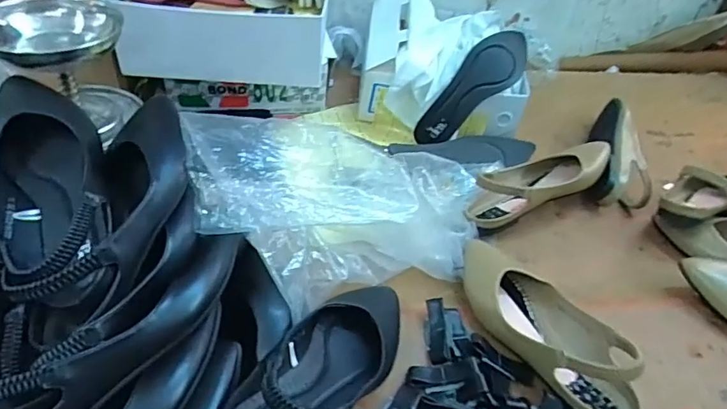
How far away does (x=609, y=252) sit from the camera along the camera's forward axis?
646 mm

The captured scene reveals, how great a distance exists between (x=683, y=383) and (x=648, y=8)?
0.812 m

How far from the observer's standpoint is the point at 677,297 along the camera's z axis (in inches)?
22.10

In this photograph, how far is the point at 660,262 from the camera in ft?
2.002

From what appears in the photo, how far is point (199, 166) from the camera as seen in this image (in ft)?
1.448

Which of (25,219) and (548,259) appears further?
(548,259)

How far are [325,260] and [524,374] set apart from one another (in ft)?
0.736

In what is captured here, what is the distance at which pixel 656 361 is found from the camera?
0.516 m

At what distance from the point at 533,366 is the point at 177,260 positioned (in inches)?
13.10

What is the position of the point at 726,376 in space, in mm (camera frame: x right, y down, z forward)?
(362, 171, 503)

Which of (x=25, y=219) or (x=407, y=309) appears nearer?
(x=25, y=219)

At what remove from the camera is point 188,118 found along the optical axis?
1.536 ft

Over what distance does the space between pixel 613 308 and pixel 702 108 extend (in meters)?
0.687

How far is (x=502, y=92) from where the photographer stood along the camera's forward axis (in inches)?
30.92

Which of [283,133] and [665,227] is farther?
[665,227]

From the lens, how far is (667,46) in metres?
1.051

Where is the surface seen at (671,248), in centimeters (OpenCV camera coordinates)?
(41.0, 5.9, 67.2)

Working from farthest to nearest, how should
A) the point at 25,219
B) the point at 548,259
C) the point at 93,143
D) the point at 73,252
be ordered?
the point at 548,259 > the point at 93,143 > the point at 25,219 > the point at 73,252

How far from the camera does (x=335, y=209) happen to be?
45.2 cm

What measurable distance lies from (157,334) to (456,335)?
0.927 ft

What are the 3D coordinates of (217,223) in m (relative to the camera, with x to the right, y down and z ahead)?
(-0.127, 0.017, 0.439)

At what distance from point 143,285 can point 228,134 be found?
15.9cm

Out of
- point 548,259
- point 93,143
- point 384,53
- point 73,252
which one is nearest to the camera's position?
point 73,252
